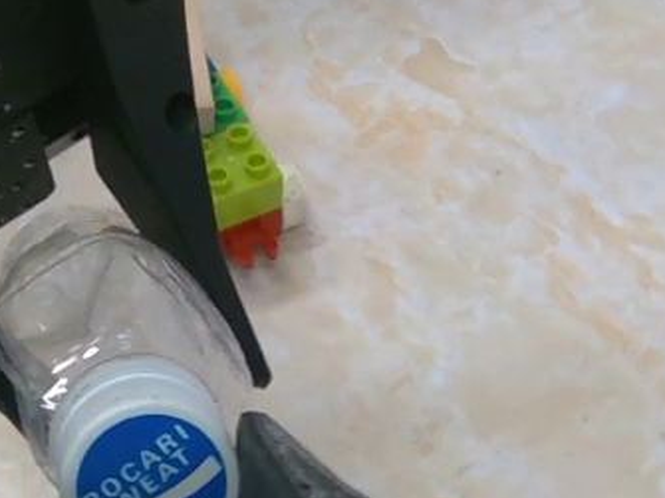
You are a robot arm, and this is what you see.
distance from camera to point column 576, row 185, in centimeters? Leave out the unit.
=> 40.0
Report the depth value at point column 10, row 122. Report lengths in centimeters. Leave out the unit.
=> 19.0
Range to point column 427, row 211, in centimeters? Leave out the unit.
=> 38.6
Range to point column 445, row 129, in centimeters? Leave out the unit.
=> 41.5
distance camera point column 473, row 22
Report lengths in centimeters. Leave out the unit.
=> 46.0
